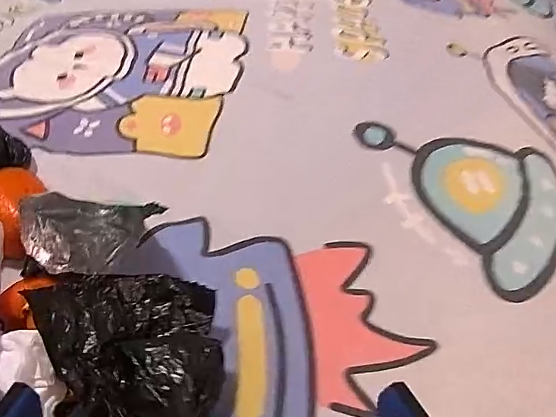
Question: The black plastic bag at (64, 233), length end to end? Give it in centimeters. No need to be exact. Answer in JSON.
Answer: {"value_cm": 5}

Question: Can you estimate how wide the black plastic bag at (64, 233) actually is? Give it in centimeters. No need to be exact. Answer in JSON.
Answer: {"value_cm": 3}

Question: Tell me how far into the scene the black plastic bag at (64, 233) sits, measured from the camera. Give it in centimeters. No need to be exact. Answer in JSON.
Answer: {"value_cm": 20}

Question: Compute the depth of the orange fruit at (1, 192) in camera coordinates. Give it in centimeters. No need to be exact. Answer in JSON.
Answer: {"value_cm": 25}

